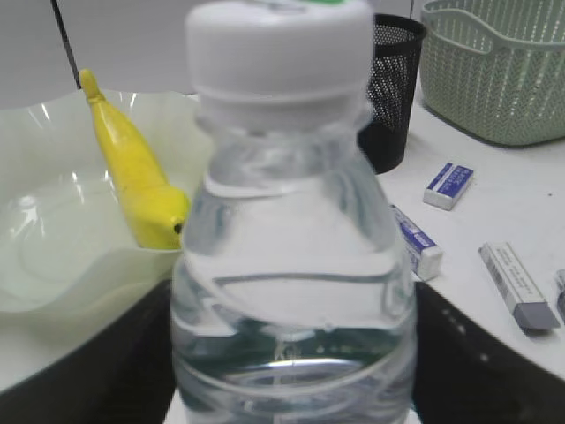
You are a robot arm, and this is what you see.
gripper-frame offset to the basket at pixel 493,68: 153 mm right, 47 mm up and 243 mm forward.
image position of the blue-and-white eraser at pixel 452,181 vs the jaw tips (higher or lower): Higher.
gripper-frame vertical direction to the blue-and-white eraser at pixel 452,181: Down.
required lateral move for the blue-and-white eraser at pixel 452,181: Right.
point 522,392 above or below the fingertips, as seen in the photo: Below.
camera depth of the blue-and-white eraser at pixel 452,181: 307 mm.
